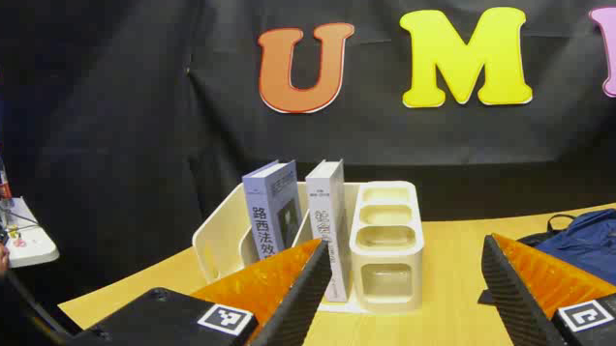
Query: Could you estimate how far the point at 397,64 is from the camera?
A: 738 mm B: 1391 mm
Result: A
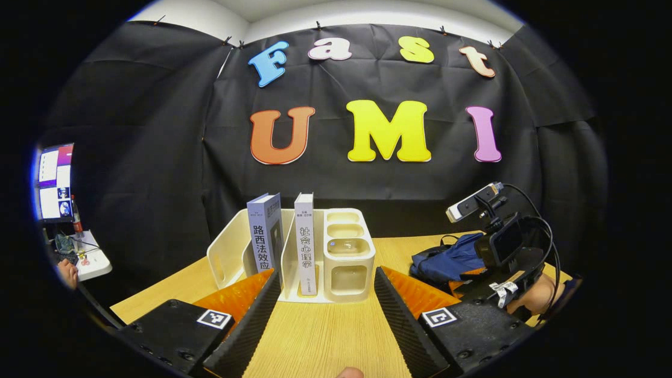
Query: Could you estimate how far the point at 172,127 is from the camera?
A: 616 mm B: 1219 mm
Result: A
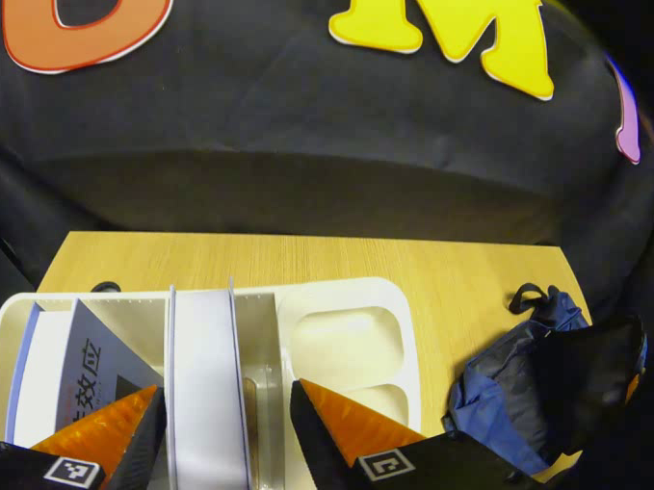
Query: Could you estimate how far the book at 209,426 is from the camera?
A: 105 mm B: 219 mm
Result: A
